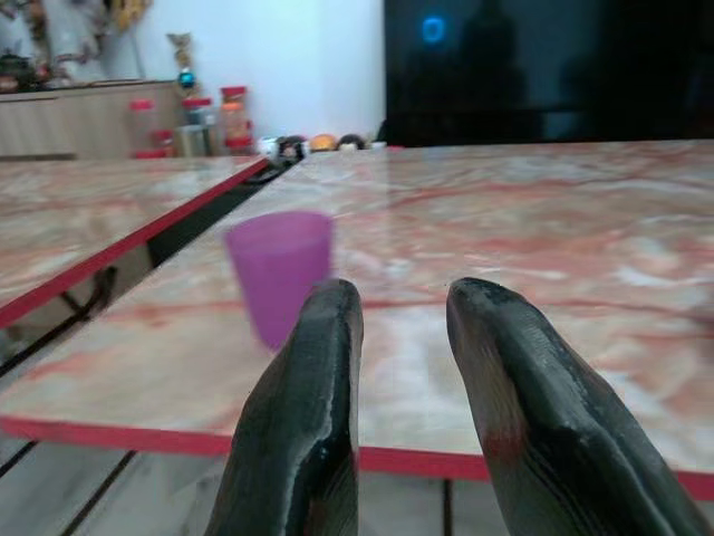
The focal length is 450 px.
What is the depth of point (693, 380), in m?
0.257
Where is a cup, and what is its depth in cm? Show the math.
Position in the image: (286, 262)
Endpoints: (243, 291), (330, 261)
Span in the image = sqrt((330 - 243)**2 + (291 - 261)**2) = 92 px
Real span ~ 6.0 cm
Distance = focal length * real span / span in the image = 450 * 6.0 / 92 = 29.3 cm
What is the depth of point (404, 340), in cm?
31.5
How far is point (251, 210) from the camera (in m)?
0.647
